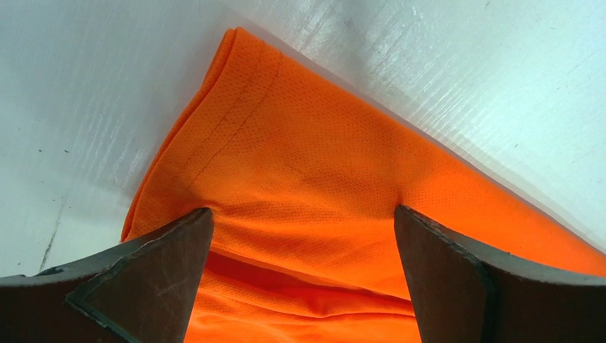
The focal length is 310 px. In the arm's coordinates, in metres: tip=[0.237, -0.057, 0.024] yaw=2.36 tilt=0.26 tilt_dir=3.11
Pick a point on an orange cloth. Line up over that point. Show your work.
Orange cloth: at (283, 153)
Spot straight below the gripper: (300, 216)
Offset right in the image: about -0.006 m
Offset up in the image: about 0.038 m
Image right, in the arm's axes = (cos(yaw), sin(yaw)) = (cos(2.36), sin(2.36)) = (-0.710, 0.704)
Image up, in the arm's axes = (-sin(yaw), cos(yaw)) = (-0.704, -0.710)
Move = offset right * image right + offset up * image up = -0.006 * (-0.710, 0.704) + 0.038 * (-0.704, -0.710) = (-0.022, -0.031) m
Goal = tip + move = (0.237, -0.057) + (-0.022, -0.031) = (0.215, -0.088) m
Length of the move = sqrt((-0.022)^2 + (-0.031)^2) = 0.038 m
Lined up before the move (within 0.02 m)? 0.038 >= 0.02, so no
